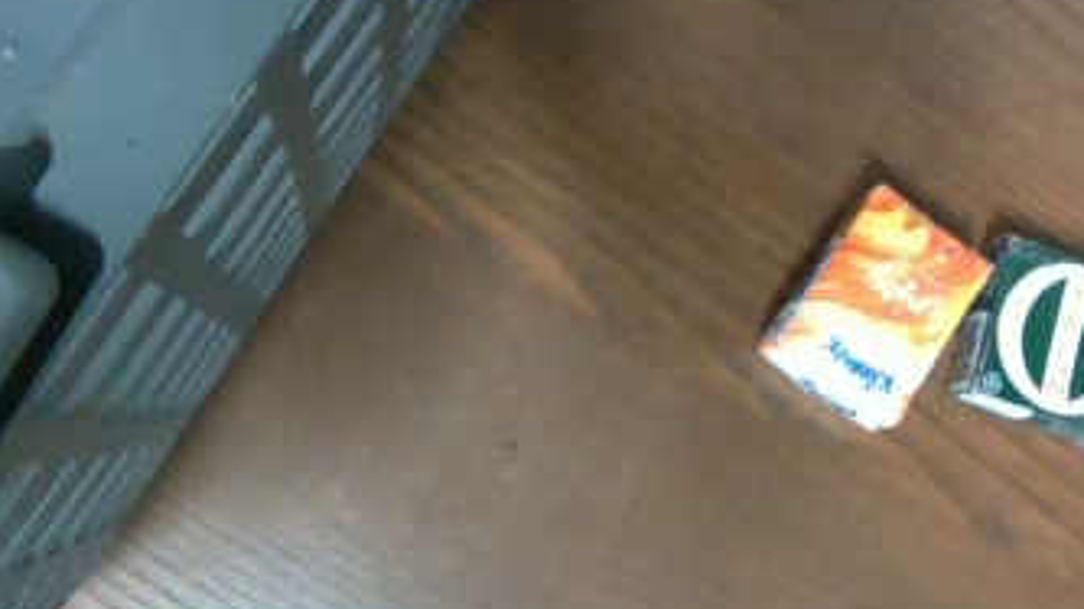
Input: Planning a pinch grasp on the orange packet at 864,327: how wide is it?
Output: 5.3 cm
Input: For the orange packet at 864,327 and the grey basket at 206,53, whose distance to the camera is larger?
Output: the orange packet
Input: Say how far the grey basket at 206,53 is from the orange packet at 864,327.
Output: 25.1 cm
